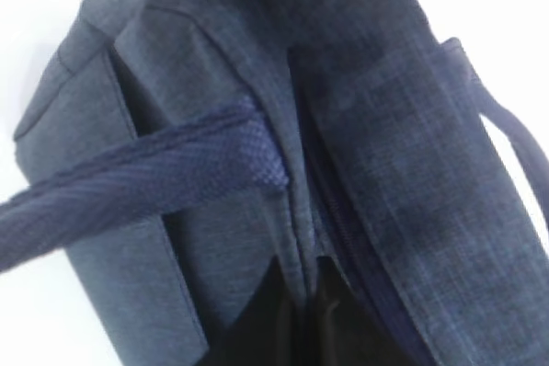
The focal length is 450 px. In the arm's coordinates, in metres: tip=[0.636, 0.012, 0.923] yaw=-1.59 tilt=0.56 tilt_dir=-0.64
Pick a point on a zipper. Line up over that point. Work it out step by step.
Zipper: pixel (336, 232)
Where the gripper would land: (207, 249)
Gap right in the image ≈ 0.015 m
Gap up in the image ≈ 0.017 m
Image right, in the arm's axes = (cos(yaw), sin(yaw)) = (cos(-1.59), sin(-1.59)) = (-0.019, -1.000)
Image up, in the arm's axes = (-sin(yaw), cos(yaw)) = (1.000, -0.019)
Move = gap right × image right + gap up × image up = 0.015 × (-0.019, -1.000) + 0.017 × (1.000, -0.019) = (0.017, -0.015) m
New position = tip + move = (0.636, 0.012) + (0.017, -0.015) = (0.653, -0.003) m
Length of the move = √(0.017² + (-0.015)²) = 0.023 m
Lined up before moving (within 0.02 m)? 0.023 ≥ 0.02, so no
